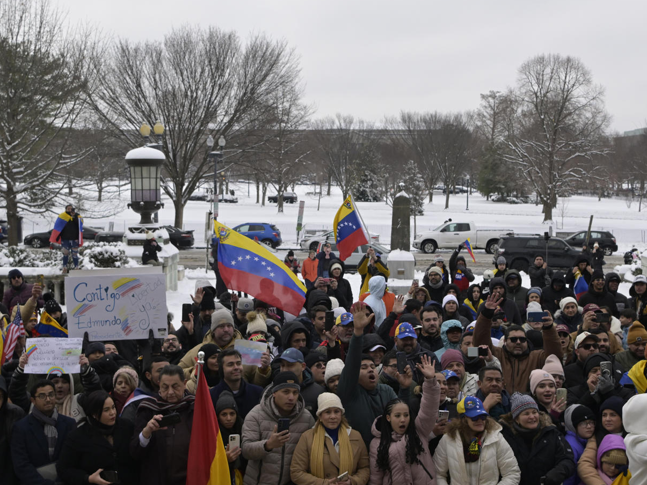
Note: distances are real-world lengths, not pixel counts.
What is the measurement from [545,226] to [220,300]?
4436 cm

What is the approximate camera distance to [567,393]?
242 inches

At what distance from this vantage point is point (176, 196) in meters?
39.5

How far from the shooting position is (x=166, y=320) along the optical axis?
8.42 metres

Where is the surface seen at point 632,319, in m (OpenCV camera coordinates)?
(3.57, 0.89, 9.14)

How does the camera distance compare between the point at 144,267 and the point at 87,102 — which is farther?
the point at 87,102

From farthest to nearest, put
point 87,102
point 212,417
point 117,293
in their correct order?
point 87,102 > point 117,293 > point 212,417

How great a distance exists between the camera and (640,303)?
1053cm

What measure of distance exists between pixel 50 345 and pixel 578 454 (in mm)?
4095

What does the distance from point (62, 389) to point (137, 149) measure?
10710 millimetres

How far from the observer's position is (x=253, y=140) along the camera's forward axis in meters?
38.8

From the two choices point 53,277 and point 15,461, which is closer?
point 15,461

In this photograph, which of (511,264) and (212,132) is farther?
(212,132)

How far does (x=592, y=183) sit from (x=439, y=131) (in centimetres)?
1507

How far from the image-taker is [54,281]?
1584 cm

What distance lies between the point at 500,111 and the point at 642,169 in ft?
47.1

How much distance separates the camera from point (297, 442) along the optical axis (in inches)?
213

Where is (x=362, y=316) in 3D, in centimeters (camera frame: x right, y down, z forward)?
(33, 63, 672)

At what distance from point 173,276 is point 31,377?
40.9ft

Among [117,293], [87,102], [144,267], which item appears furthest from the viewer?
[87,102]

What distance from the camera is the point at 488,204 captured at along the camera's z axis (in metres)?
76.3

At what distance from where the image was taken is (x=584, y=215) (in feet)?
222

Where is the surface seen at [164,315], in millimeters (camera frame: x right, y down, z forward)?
(-1732, 799, 8460)
